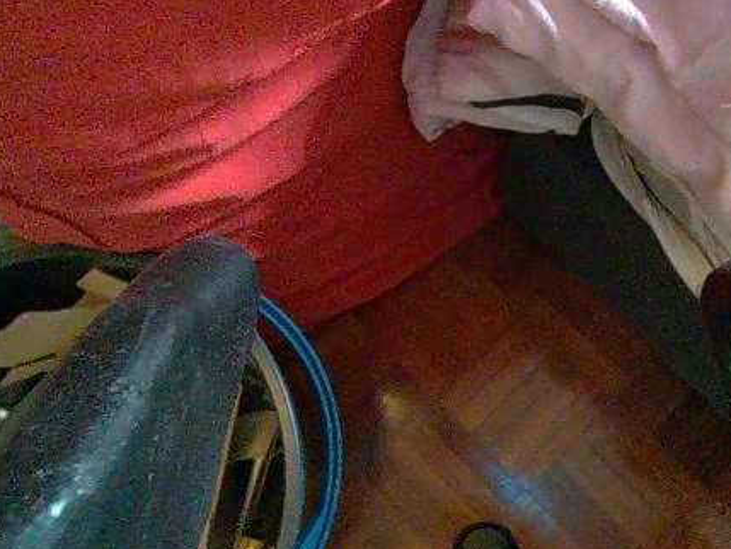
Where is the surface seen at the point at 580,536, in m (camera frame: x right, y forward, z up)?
(0.203, 0.646, -0.248)

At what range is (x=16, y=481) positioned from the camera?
0.059 meters

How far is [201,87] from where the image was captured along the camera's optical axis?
28.4cm

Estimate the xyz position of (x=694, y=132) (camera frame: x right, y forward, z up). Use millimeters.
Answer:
(169, 337, 73)

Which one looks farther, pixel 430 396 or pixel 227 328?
pixel 430 396

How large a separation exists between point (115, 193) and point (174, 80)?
92 millimetres

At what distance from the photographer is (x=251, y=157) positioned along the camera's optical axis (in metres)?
0.397

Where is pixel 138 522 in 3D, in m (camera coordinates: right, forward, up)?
(-0.021, 0.067, -0.023)

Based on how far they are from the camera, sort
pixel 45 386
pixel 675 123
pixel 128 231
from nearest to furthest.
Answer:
1. pixel 45 386
2. pixel 675 123
3. pixel 128 231

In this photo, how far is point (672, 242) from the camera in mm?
434

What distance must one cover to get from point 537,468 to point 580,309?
16.8cm

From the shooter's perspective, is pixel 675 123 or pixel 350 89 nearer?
pixel 675 123

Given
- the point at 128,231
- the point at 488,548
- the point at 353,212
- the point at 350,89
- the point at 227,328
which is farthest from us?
the point at 488,548

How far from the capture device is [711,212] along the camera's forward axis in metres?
0.363

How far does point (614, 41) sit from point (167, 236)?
0.892 ft

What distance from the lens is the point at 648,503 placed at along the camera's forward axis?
0.646 metres

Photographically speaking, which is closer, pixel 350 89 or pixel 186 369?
pixel 186 369

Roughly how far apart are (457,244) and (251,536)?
38.0 centimetres

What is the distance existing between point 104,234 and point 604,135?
316 mm

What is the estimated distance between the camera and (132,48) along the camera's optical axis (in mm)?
249

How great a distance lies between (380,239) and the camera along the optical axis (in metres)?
0.601

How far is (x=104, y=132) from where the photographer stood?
283 mm

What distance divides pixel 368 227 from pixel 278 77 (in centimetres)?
22.1
